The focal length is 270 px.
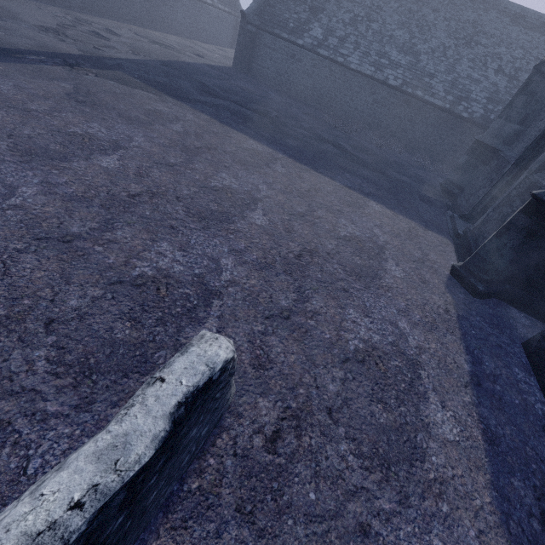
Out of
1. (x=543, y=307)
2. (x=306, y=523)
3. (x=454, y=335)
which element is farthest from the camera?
(x=543, y=307)

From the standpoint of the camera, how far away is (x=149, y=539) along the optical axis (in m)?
2.07

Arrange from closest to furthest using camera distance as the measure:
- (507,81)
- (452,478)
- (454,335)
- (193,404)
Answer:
(193,404)
(452,478)
(454,335)
(507,81)

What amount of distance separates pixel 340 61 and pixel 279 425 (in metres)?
21.7

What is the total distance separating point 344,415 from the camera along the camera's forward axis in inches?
130

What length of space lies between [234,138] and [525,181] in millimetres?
8646

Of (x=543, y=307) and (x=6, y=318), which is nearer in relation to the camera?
(x=6, y=318)

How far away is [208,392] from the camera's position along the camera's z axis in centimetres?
148

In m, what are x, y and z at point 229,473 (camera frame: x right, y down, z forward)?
(-0.40, 1.86, 2.52)

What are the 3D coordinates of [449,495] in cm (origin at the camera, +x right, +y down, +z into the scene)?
(195, 246, 301)

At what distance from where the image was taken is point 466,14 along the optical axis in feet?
58.7

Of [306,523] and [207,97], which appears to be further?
[207,97]

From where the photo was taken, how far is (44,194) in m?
4.39

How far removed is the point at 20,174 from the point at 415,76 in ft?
69.6

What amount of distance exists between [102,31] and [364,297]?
2010cm

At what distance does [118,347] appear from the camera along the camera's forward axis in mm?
3029

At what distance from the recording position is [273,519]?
2.39m

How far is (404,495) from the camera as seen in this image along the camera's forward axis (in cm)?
287

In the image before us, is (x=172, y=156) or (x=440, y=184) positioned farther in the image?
(x=440, y=184)

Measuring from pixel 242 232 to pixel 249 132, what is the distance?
662 cm

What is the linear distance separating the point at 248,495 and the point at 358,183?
983 centimetres

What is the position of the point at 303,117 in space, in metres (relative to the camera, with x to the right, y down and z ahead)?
(1.76, -8.76, 15.45)

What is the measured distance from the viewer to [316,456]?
9.39 feet
